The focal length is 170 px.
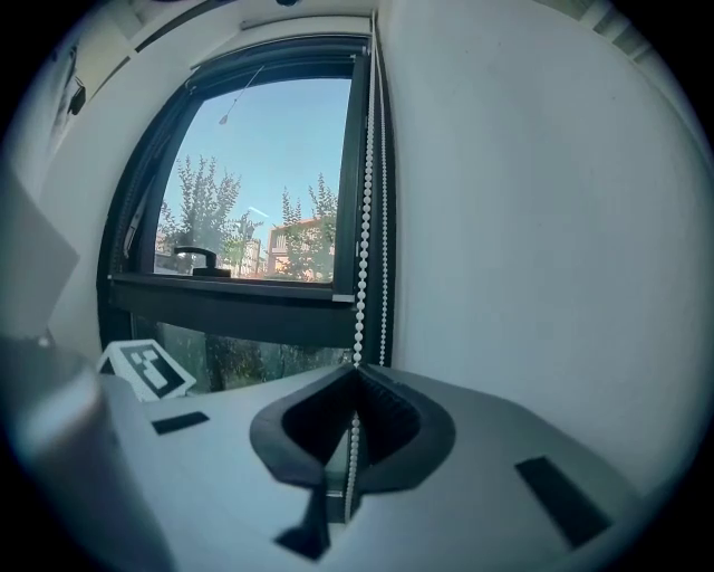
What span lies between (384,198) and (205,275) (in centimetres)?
41.4

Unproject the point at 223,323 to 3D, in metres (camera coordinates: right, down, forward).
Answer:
(-0.227, 0.066, 0.239)

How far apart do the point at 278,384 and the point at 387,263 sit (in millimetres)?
176

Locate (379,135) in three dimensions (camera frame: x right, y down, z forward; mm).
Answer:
(36, -237, 217)

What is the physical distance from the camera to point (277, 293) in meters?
0.23

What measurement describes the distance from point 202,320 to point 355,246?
0.30 m

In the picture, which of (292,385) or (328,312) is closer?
(292,385)

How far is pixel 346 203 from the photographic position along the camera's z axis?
0.804 feet

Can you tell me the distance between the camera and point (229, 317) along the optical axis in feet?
0.79

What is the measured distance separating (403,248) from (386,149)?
0.17 meters

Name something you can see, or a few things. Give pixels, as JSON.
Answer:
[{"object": "window glass", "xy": [262, 180]}]

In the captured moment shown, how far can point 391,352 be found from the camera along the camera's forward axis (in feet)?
0.68

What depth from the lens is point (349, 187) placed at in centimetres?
24.7

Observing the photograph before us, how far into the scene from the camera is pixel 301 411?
0.06 m

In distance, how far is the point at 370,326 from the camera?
0.21m

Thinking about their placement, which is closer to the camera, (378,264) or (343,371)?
(343,371)

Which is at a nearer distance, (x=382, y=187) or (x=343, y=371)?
(x=343, y=371)

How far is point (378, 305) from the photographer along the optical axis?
209 mm
